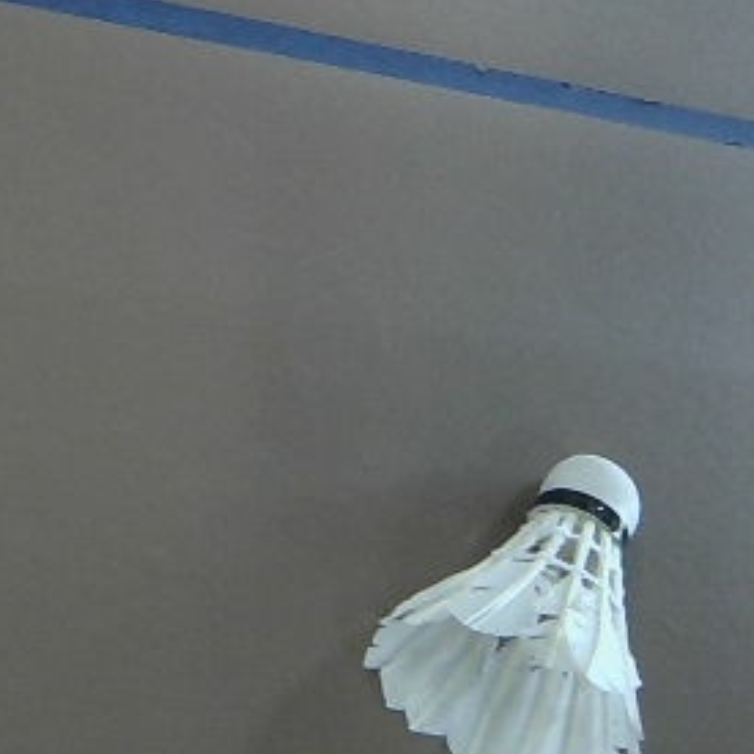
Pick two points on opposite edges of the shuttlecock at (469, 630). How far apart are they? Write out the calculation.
True span ≈ 6.2 cm
Opposite edges: (379, 630), (626, 630)
Apparent span = 626 − 379 = 247 px
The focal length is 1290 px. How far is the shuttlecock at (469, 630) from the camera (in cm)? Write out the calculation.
Distance = focal length × true span ÷ apparent span = 1290 × 6.2 ÷ 247 = 32.4 cm
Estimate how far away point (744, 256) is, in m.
0.420
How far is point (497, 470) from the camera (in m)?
0.372
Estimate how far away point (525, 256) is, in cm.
39.2
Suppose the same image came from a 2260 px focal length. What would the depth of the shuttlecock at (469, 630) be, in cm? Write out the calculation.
Distance = focal length × true span ÷ apparent span = 2260 × 6.2 ÷ 247 = 56.7 cm
